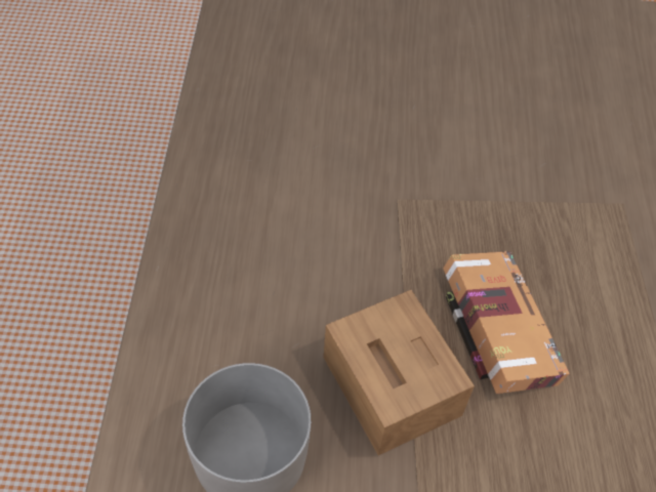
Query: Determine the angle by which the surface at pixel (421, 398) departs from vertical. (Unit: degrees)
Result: 90
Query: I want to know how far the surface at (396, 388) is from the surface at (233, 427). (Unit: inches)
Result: 6.7
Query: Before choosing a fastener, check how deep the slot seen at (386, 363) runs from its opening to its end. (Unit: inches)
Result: 0.5
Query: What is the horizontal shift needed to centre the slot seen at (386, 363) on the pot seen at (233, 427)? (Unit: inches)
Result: 5.7
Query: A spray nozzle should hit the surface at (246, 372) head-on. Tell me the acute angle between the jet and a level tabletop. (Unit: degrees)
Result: 1
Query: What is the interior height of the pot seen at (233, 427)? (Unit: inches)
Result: 3.0
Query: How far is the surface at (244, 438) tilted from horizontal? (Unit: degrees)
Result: 0
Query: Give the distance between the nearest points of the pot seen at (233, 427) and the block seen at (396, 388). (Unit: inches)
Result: 2.1
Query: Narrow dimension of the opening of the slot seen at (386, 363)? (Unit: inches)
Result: 0.6
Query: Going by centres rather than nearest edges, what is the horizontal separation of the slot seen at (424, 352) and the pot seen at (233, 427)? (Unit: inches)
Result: 7.2
